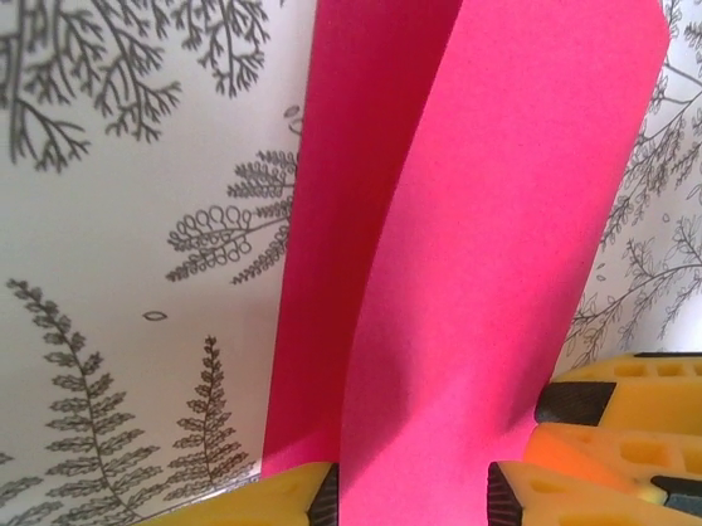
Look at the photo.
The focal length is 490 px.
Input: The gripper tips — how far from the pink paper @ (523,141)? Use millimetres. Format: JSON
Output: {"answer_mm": 75}
